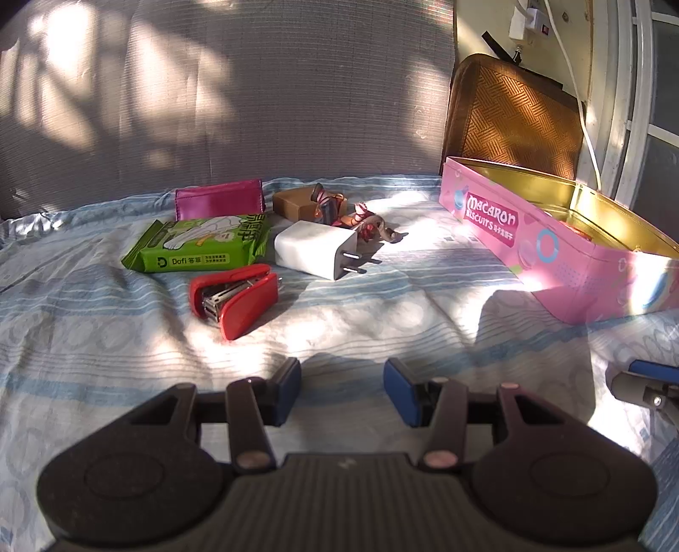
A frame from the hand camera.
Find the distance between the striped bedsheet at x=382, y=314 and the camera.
Roughly 20.7 centimeters from the viewpoint.

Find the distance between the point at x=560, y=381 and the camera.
Roughly 15.9 centimeters from the viewpoint.

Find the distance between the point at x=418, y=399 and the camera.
Roughly 10.5 centimeters from the viewpoint.

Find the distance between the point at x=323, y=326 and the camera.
Roughly 19.6 centimeters from the viewpoint.

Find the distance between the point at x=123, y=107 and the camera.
Roughly 28.7 centimeters from the viewpoint.

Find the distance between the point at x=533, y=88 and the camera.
Roughly 38.5 centimeters from the viewpoint.

